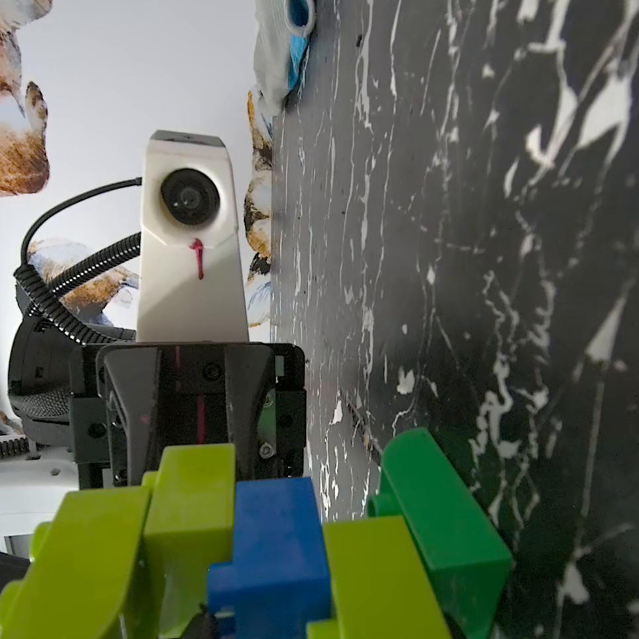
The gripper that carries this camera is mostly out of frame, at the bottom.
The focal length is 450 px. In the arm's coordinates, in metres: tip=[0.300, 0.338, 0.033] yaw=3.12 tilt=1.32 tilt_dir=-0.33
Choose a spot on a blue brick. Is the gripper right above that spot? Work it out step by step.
Blue brick: pixel (272, 587)
Spot straight below the gripper: (457, 613)
Gap right in the image ≈ 0.013 m, after correcting for the viewing angle (in raw pixels, the point is left of the landing spot)
Gap up in the image ≈ 0.020 m
Image right, in the arm's axes = (cos(yaw), sin(yaw)) = (cos(3.12), sin(3.12)) = (-1.000, 0.022)
Image up, in the arm's axes = (-sin(yaw), cos(yaw)) = (-0.022, -1.000)
Move = gap right * image right + gap up * image up = 0.013 * (-1.000, 0.022) + 0.020 * (-0.022, -1.000) = (-0.013, -0.020) m
Goal = tip + move = (0.300, 0.338) + (-0.013, -0.020) = (0.287, 0.318) m
Length of the move = sqrt((-0.013)^2 + (-0.020)^2) = 0.024 m
Lined up (within 0.02 m)? 0.024 >= 0.02, so no
